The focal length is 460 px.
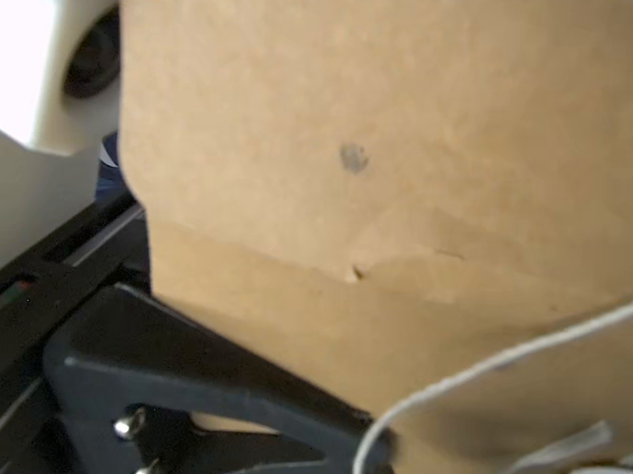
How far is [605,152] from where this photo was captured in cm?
5.6

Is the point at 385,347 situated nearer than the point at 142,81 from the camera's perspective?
No

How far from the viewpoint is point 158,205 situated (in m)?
0.088

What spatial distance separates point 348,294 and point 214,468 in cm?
6.9

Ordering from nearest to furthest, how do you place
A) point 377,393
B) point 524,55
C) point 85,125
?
point 524,55, point 85,125, point 377,393

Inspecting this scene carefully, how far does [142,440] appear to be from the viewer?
0.118 metres

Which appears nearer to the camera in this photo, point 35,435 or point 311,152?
point 311,152

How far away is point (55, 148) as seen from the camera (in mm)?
80

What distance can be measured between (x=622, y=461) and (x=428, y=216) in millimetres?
69

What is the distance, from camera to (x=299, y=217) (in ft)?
0.260

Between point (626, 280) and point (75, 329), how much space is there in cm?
10.6

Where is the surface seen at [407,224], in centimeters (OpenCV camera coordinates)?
(1.5, -0.2, 7.2)

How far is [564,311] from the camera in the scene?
0.241 ft

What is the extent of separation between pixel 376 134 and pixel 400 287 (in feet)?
0.092

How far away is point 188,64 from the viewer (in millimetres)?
69

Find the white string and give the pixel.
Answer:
(588, 326)

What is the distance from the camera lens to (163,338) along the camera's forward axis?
0.353 ft

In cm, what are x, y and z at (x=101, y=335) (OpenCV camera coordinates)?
(-4.5, 1.9, 10.5)

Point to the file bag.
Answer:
[446, 112]
